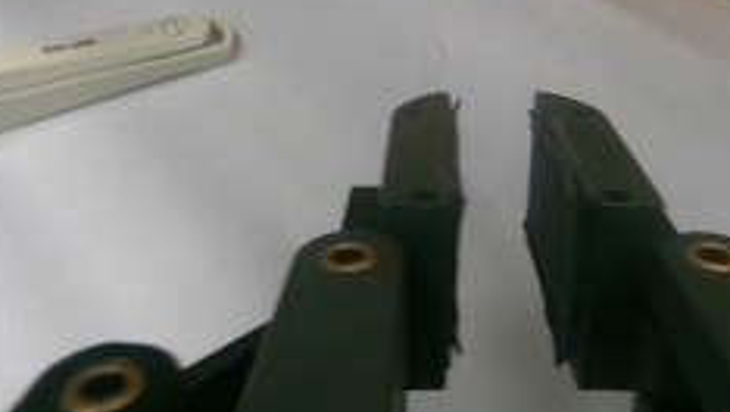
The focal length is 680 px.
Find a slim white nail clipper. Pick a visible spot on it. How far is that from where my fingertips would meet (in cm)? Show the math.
Where the fingertips would meet: pixel (492, 173), depth: about 11.2 cm
Slim white nail clipper: pixel (1, 88), depth: about 16.1 cm
Forward = object depth - fingertip depth = 16.1 - 11.2 = 4.9 cm
Right of the fingertips: about -11.3 cm
Down from the fingertips: about -1.7 cm
Straight-line distance = sqrt(forward^2 + right^2 + down^2) = sqrt(4.9^2 + (-11.3)^2 + (-1.7)^2) = 12.4 cm
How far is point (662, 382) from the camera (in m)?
0.071
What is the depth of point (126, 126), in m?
0.163
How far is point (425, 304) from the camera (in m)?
0.079
